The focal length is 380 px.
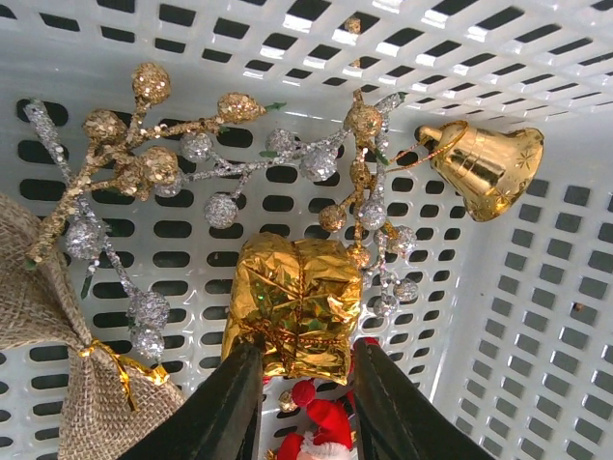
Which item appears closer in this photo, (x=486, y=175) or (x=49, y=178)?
(x=49, y=178)

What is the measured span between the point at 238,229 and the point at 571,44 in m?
0.09

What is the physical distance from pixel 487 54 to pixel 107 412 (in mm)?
133

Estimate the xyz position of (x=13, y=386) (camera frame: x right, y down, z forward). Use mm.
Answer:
(-83, 44, 106)

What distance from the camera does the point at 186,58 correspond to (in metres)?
0.09

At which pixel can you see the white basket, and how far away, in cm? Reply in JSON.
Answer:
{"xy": [539, 306], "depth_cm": 14.9}

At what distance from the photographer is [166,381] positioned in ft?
0.38

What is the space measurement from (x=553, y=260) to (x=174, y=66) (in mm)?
147

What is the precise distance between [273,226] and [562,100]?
3.62 inches

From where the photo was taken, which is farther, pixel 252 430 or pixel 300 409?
pixel 300 409

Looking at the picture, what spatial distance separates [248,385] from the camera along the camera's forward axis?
76 millimetres

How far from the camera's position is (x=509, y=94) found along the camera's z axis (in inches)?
4.00

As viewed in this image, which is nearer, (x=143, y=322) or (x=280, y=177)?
(x=143, y=322)

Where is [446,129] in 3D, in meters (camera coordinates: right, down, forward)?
(0.048, -0.034, 0.129)

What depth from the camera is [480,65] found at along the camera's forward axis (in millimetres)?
87

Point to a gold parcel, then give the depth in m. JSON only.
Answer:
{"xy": [295, 298], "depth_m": 0.099}

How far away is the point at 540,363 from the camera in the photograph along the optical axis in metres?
0.15

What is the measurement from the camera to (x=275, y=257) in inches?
4.06

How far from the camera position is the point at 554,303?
145 millimetres

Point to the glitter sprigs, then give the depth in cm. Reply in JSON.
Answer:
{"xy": [151, 85], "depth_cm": 8.9}
